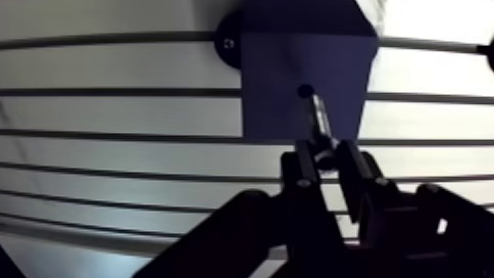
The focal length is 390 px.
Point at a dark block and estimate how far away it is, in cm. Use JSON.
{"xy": [286, 33], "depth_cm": 20.6}
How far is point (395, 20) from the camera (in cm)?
26.9
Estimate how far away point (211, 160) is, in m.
0.36
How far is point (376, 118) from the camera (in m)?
0.33
